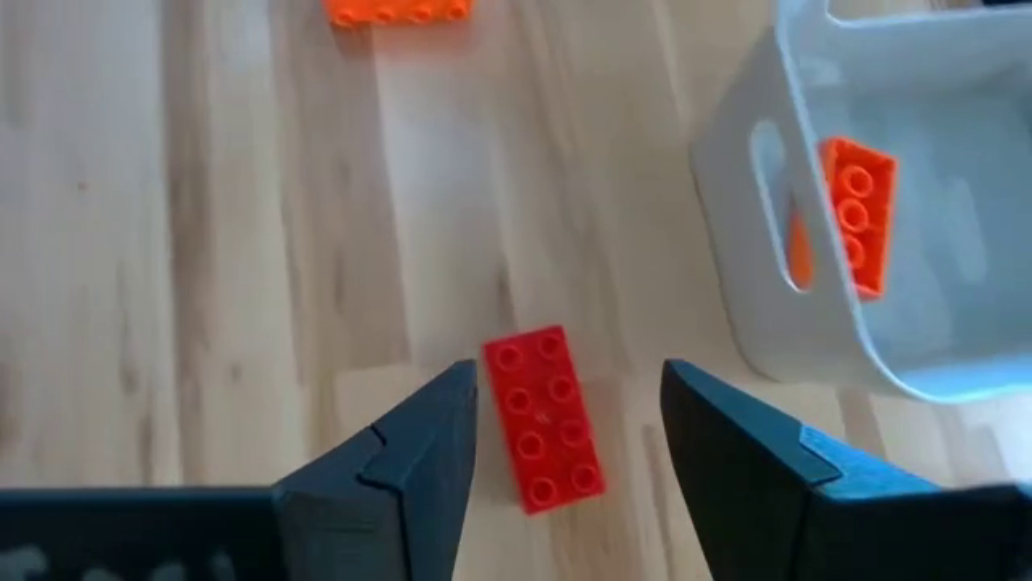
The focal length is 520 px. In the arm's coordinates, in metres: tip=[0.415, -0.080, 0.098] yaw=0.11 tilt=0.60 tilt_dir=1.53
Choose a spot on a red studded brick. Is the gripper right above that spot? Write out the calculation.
Red studded brick: at (545, 417)
Spot straight below the gripper: (529, 395)
Error right in the image: about 0.006 m
Error up in the image: about -0.008 m
Image right, in the arm's axes = (cos(yaw), sin(yaw)) = (cos(0.11), sin(0.11)) = (0.994, 0.110)
Image up, in the arm's axes = (-sin(yaw), cos(yaw)) = (-0.110, 0.994)
Move = error right * image right + error up * image up = 0.006 * (0.994, 0.110) + (-0.008) * (-0.110, 0.994) = (0.007, -0.007) m
New position = tip + move = (0.415, -0.080) + (0.007, -0.007) = (0.422, -0.087) m
Distance to move = sqrt(0.007^2 + (-0.007)^2) = 0.010 m
Lined up (within 0.02 m)? 0.010 < 0.02, so yes
